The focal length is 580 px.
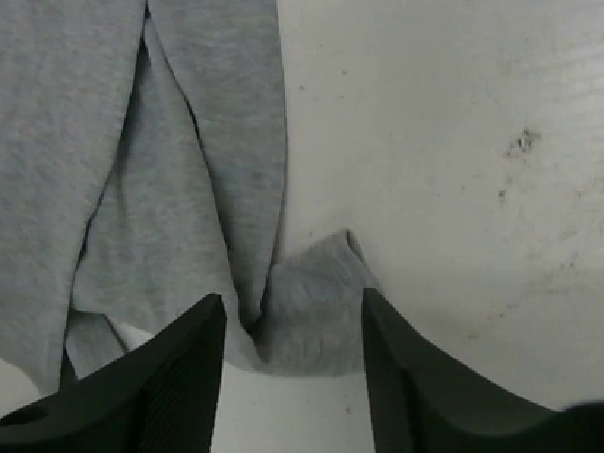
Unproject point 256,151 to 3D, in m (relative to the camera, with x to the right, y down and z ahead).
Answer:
(-0.018, -0.031, 0.234)

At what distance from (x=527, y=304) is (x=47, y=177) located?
23.3cm

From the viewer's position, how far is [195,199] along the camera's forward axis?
0.24 meters

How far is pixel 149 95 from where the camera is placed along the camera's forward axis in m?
0.26

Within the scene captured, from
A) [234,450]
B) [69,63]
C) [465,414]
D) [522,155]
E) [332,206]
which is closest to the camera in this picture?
[465,414]

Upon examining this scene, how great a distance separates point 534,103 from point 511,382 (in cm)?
9.1

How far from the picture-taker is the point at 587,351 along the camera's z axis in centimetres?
17.7

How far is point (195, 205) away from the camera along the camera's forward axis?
0.794ft

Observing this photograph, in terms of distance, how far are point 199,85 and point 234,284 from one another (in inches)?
3.42

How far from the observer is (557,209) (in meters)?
0.18

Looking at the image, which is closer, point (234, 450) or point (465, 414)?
point (465, 414)

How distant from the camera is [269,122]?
0.23 meters

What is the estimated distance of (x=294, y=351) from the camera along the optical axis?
21.6 cm

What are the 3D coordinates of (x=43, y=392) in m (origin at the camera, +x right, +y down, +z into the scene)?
(-0.128, 0.082, 0.285)

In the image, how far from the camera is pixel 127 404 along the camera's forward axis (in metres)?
0.08

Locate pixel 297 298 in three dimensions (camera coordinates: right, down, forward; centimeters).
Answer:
(-0.2, 2.8, 22.3)

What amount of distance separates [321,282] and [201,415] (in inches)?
4.38

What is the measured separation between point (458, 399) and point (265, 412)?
17.2 cm

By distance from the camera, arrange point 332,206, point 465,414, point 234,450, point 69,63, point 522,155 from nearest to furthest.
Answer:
point 465,414 → point 522,155 → point 332,206 → point 234,450 → point 69,63

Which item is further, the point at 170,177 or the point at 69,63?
the point at 69,63

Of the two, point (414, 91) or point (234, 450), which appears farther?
point (234, 450)

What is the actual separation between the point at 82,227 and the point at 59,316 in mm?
43

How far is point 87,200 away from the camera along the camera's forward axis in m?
0.27
